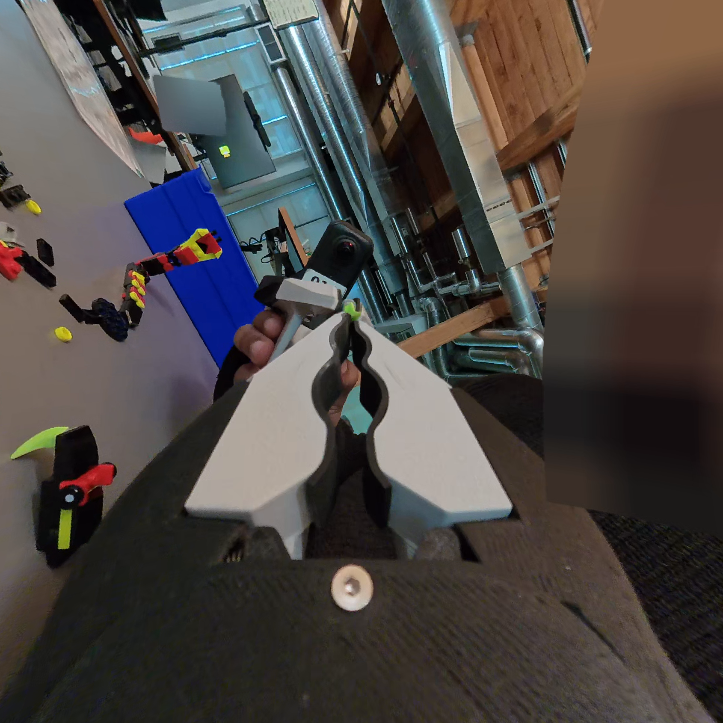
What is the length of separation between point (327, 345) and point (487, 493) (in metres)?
0.064

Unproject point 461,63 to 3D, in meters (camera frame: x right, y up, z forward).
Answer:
(0.739, 2.193, 2.489)

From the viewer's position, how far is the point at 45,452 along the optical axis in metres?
0.141

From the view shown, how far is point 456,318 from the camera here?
3.246 metres

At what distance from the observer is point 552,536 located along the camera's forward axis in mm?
62

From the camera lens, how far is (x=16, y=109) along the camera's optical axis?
25.0cm

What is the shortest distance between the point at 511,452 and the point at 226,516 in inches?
2.37

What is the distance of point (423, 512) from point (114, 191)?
0.505m

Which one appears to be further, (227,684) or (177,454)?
(177,454)

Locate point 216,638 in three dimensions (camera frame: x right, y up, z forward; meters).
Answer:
(-0.019, -0.036, 0.046)

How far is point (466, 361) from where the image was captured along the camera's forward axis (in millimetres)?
4094

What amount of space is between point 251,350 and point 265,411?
6.60 inches

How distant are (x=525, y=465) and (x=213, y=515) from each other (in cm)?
6.4

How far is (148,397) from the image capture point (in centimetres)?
25.2

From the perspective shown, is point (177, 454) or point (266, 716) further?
point (177, 454)

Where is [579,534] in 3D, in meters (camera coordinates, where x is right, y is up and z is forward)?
(0.039, -0.031, 0.062)

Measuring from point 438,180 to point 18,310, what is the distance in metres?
4.663

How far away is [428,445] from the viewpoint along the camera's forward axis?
0.257ft

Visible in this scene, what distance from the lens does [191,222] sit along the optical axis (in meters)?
0.434

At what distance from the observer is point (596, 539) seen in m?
0.062
